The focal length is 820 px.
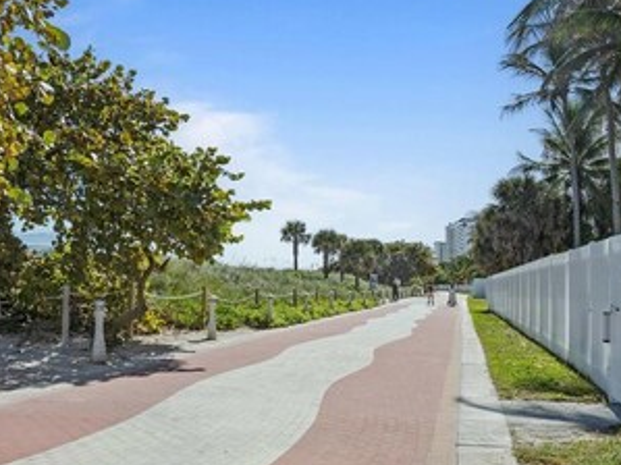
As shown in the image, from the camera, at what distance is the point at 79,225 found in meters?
16.4

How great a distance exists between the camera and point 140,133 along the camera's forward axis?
17351 millimetres

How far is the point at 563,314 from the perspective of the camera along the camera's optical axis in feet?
54.1

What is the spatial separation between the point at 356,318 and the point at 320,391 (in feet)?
76.0

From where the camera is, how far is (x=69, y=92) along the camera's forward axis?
54.6 feet

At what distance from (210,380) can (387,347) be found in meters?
7.64

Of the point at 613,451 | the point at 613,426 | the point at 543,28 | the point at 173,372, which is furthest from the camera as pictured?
the point at 543,28

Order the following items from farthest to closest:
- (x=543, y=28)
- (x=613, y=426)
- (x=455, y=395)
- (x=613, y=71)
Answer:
(x=613, y=71), (x=543, y=28), (x=455, y=395), (x=613, y=426)

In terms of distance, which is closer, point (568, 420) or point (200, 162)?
point (568, 420)

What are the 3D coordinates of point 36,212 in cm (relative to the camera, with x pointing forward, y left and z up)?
(1625, 538, 36)

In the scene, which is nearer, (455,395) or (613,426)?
(613,426)

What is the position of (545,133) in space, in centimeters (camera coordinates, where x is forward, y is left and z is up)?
(4937, -1388, 574)

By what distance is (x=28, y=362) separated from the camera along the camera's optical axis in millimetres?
14400

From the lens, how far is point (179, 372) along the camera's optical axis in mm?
13707

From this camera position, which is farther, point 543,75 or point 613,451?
point 543,75

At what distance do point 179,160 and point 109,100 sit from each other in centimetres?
189

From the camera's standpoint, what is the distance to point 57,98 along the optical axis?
53.7 ft

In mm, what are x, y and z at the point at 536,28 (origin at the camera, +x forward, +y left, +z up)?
(22429, -6010, 5377)

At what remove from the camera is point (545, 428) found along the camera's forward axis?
856 centimetres

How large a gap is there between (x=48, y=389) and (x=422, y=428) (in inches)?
225

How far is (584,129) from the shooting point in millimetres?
42154

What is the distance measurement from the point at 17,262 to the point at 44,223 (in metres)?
1.25

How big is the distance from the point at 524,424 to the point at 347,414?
2089mm
